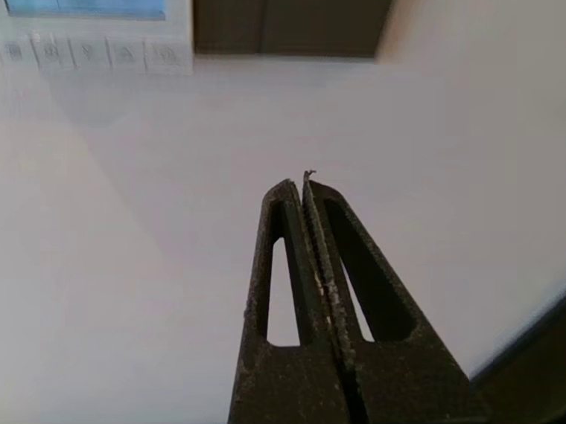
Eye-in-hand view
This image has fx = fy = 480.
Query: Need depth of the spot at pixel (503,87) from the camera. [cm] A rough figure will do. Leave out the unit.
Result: 25
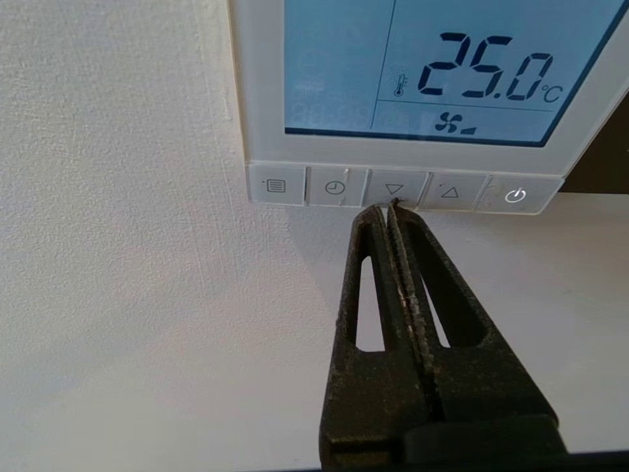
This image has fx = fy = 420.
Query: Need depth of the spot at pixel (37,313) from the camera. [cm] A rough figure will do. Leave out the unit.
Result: 18
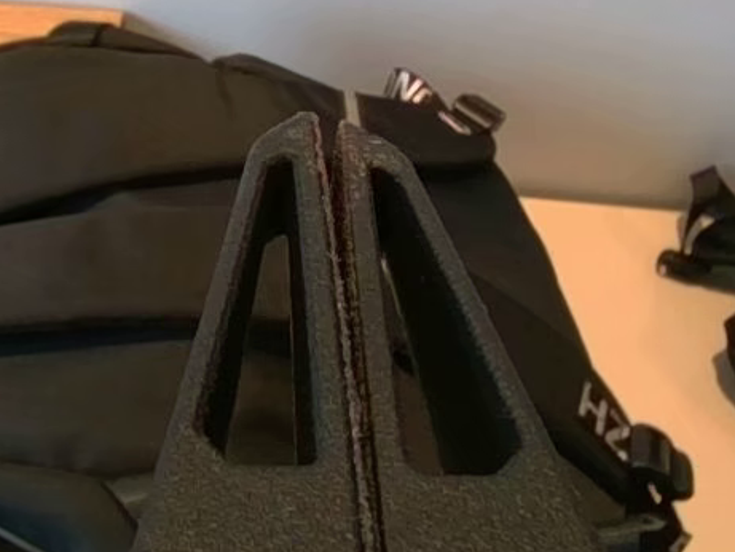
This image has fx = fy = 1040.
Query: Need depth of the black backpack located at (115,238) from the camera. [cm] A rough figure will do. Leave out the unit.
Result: 47
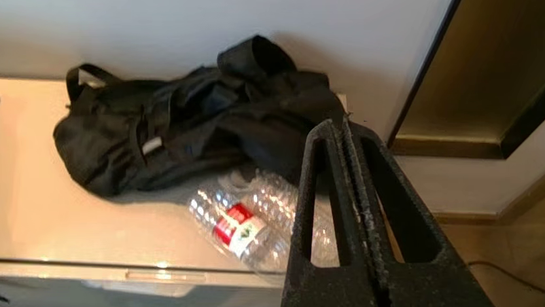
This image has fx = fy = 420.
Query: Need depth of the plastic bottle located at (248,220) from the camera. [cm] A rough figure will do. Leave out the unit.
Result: 60
